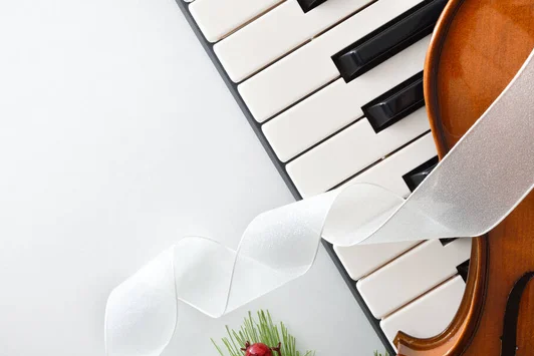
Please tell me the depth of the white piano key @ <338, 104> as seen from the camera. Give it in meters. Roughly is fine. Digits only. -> 0.48
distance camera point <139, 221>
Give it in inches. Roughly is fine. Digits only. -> 21
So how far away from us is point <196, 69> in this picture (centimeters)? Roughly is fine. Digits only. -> 53
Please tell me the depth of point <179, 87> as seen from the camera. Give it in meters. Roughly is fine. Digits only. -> 0.53
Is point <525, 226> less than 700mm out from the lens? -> yes
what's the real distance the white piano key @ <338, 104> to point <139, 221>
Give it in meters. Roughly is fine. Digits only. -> 0.14
